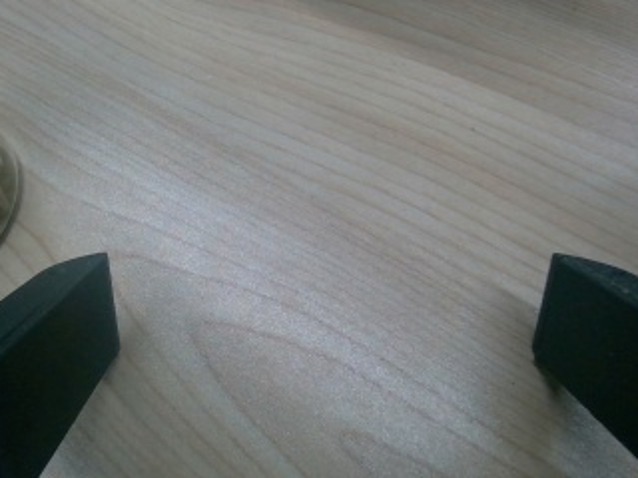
How far away from the viewer does the surface at (168, 220) sit? Roughly is fine.
0.12 m

Less than 0.057 m between the lens and the surface at (164, 259)? (yes/no)
no

Could you check if the surface at (230, 102) is closer to the camera than 0.07 m? (yes/no)
no

Need depth of the surface at (156, 313) from the camera. Roughly is fine.
0.11 m

